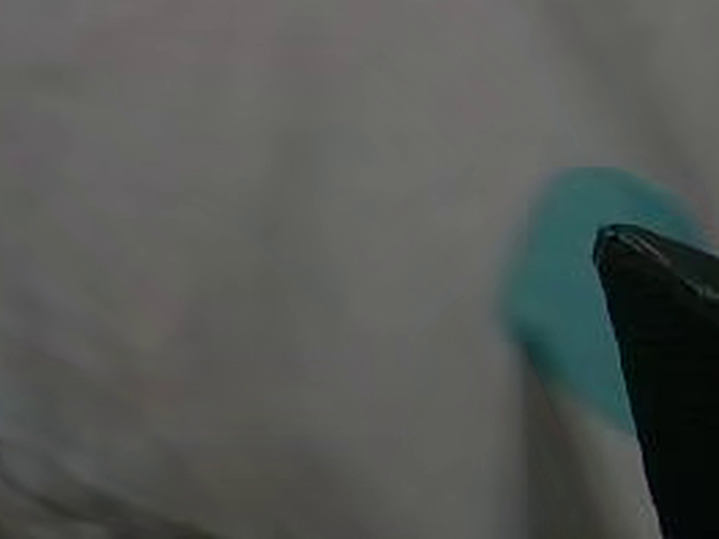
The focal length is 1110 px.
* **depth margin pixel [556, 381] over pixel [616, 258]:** 3.5 cm.
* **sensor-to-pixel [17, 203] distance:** 16.4 cm.
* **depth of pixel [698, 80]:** 18.7 cm.
